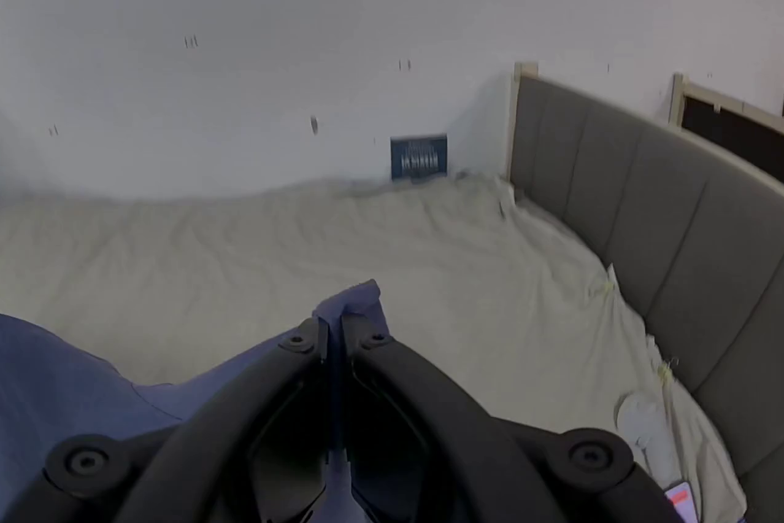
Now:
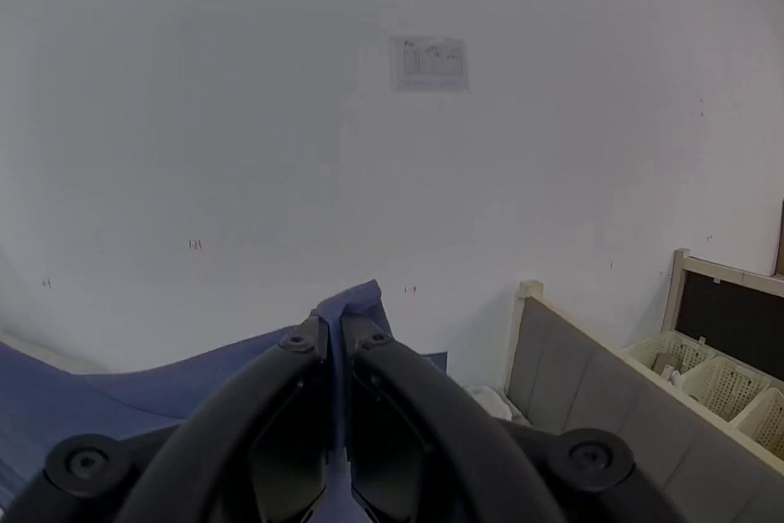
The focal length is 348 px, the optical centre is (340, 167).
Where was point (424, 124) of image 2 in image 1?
out of view
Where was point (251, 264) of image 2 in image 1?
[246, 51]
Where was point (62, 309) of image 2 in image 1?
[70, 150]
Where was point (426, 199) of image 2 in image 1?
out of view
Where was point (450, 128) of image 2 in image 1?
out of view
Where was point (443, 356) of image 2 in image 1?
[442, 141]
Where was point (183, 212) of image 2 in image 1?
[177, 14]
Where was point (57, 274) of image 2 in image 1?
[62, 115]
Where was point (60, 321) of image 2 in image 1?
[69, 164]
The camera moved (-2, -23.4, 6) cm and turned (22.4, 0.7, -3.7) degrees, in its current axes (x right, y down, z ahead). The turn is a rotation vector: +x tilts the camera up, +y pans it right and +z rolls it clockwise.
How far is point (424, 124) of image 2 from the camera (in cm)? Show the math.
Match in image 1: out of view, so can't triangulate
Depth by eye ≈ 92.8 cm
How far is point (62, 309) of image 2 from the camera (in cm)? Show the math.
Match in image 1: (70, 150)
Lens distortion: too large to triangulate
Depth by eye ≈ 91.1 cm
